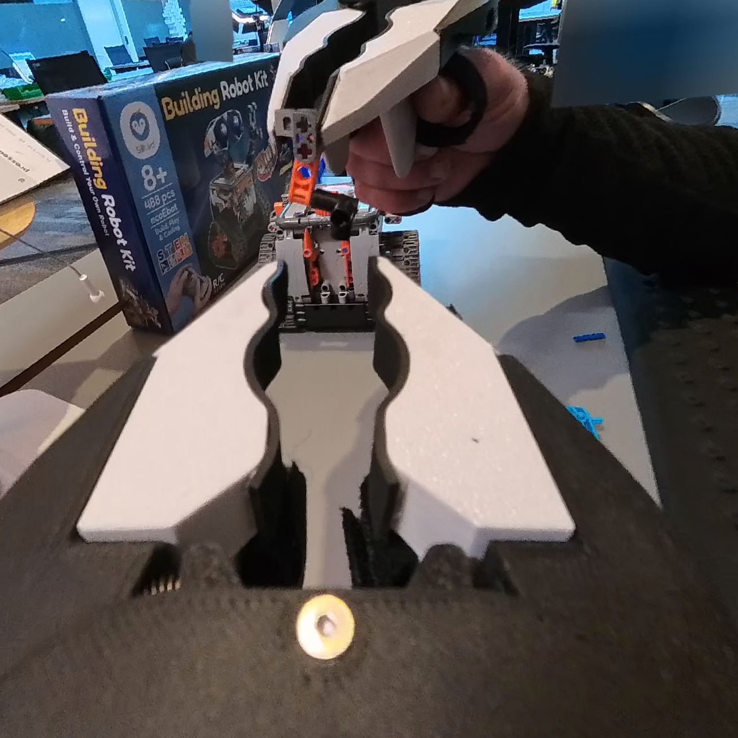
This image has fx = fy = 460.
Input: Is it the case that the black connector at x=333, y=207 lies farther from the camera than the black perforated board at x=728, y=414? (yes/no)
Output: No
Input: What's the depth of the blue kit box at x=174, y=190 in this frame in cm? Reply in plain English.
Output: The blue kit box at x=174, y=190 sits about 39.9 centimetres away.
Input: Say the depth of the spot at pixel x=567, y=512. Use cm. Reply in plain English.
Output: The camera is 7.1 centimetres from the spot at pixel x=567, y=512.
